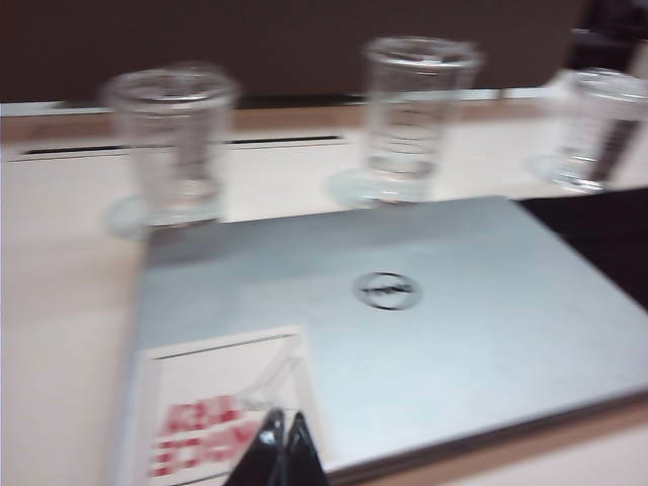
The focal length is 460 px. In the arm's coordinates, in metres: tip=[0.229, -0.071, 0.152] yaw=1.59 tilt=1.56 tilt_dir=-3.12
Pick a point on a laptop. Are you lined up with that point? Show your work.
Laptop: pixel (453, 324)
Spot straight below the gripper: below the image
Gap right in the image ≈ 0.086 m
Gap up in the image ≈ 0.167 m
Image right, in the arm's axes = (cos(yaw), sin(yaw)) = (cos(1.59), sin(1.59)) = (-0.019, 1.000)
Image up, in the arm's axes = (-sin(yaw), cos(yaw)) = (-1.000, -0.019)
Move = gap right * image right + gap up * image up = 0.086 * (-0.019, 1.000) + 0.167 * (-1.000, -0.019) = (-0.169, 0.083) m
Goal = tip + move = (0.229, -0.071) + (-0.169, 0.083) = (0.060, 0.012) m
Length of the move = sqrt((-0.169)^2 + 0.083^2) = 0.188 m
Lined up (within 0.02 m)? 0.188 >= 0.02, so no
